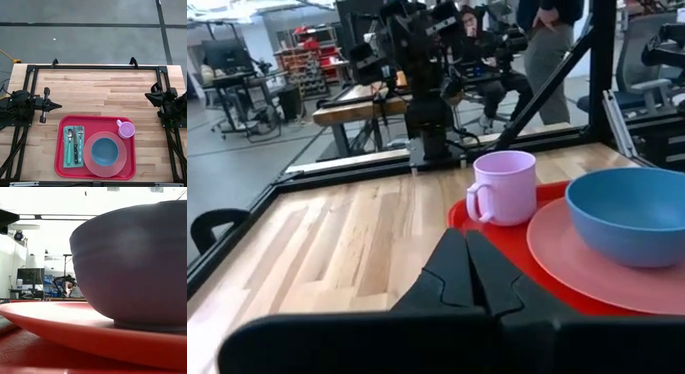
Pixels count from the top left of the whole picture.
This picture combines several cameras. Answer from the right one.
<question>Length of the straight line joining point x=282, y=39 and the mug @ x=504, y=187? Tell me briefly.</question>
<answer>Point x=282, y=39 and the mug @ x=504, y=187 sit about 552.3 centimeters from each other.</answer>
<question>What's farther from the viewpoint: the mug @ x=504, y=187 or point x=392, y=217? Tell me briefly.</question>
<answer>When the mug @ x=504, y=187 and point x=392, y=217 are compared by camera distance, the farther is point x=392, y=217.</answer>
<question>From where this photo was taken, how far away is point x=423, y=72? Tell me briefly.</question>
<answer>Point x=423, y=72 lies at roughly 58.9 centimeters from the camera.</answer>
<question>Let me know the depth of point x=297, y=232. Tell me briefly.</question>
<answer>Measured from the camera, point x=297, y=232 is 57.7 centimeters away.</answer>
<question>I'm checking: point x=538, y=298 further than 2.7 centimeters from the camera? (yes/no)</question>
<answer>Yes</answer>
